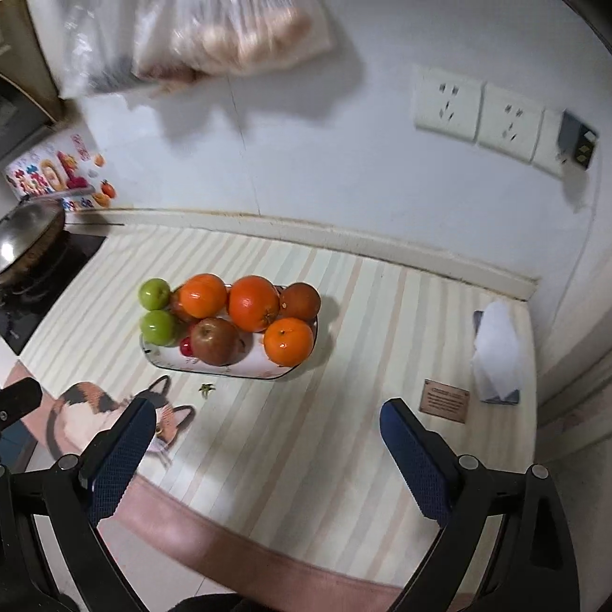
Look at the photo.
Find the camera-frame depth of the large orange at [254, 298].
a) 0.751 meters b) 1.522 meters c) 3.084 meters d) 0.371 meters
d)

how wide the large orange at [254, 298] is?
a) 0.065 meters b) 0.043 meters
a)

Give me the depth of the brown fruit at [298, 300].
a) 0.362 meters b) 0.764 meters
a)

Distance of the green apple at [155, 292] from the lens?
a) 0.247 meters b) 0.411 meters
b)

